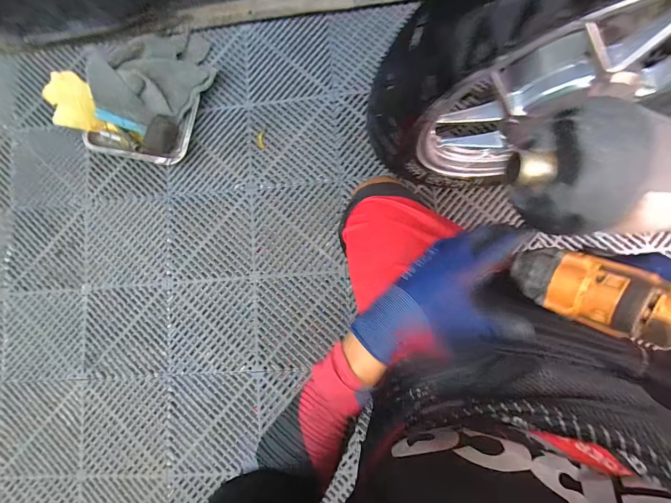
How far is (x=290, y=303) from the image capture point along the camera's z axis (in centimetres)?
68.0

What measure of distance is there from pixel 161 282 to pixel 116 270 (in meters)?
0.114

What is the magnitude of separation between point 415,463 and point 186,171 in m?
0.719

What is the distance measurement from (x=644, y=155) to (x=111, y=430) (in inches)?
36.66

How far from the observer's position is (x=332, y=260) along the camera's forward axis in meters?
0.689

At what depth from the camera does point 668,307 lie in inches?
9.70

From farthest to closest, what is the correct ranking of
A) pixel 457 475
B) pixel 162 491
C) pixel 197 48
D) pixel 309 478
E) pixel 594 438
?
pixel 197 48 → pixel 162 491 → pixel 309 478 → pixel 594 438 → pixel 457 475

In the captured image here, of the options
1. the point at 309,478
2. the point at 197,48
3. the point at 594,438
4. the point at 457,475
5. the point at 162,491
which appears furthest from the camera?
the point at 197,48

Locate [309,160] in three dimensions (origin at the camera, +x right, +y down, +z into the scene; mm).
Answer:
(-59, -202, 709)

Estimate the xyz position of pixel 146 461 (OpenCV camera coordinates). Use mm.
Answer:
(-393, 439, 666)

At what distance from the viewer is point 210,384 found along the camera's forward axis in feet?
2.217

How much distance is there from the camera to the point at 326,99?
0.716 meters

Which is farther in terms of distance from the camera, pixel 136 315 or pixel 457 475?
pixel 136 315

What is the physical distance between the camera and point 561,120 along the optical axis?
230 millimetres

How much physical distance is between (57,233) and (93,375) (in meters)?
0.339

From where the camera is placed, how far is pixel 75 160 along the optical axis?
76.5 cm

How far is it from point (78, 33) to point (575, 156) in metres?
1.088

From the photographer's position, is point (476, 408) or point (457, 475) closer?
point (457, 475)

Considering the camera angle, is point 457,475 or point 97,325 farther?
point 97,325

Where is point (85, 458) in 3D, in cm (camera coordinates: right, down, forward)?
(-52.4, 43.3, 66.8)

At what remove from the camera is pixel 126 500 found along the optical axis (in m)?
0.662

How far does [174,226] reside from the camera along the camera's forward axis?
72.0 cm

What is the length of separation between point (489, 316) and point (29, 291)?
958 millimetres
